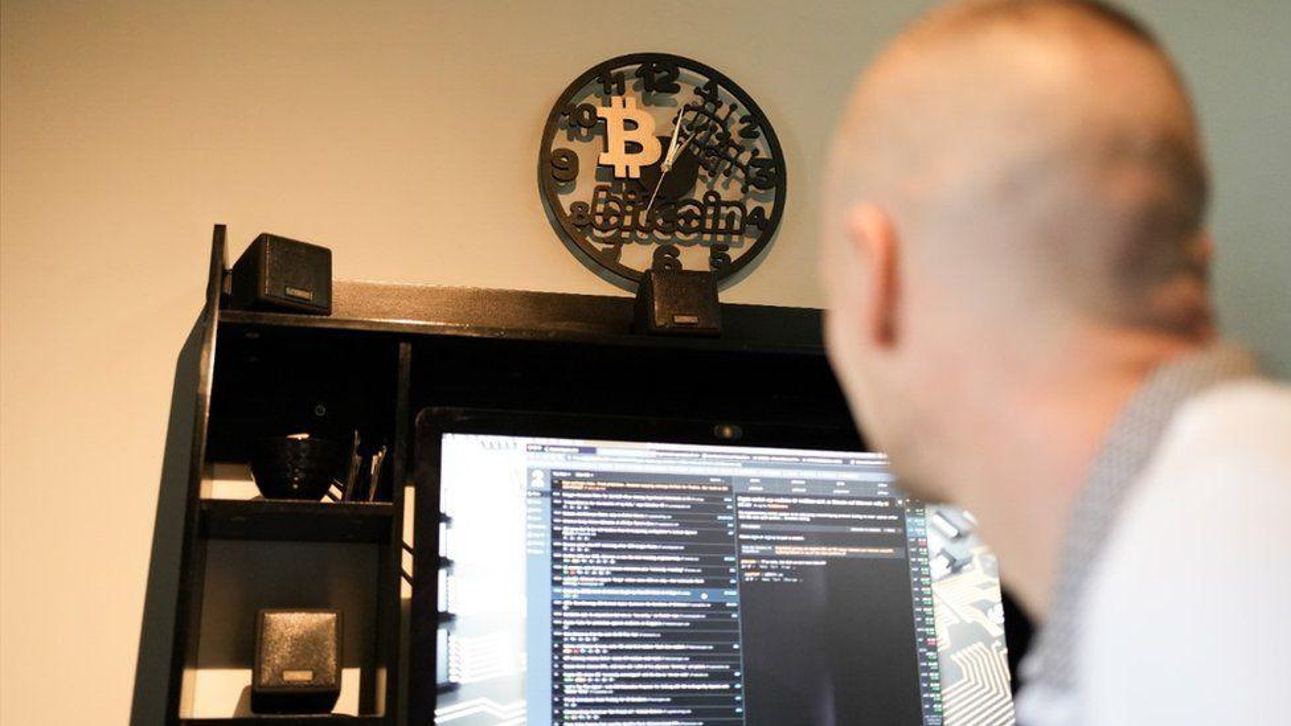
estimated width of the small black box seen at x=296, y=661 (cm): 9
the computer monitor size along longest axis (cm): 60
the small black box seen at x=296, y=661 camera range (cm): 209
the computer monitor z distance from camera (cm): 211
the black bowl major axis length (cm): 9
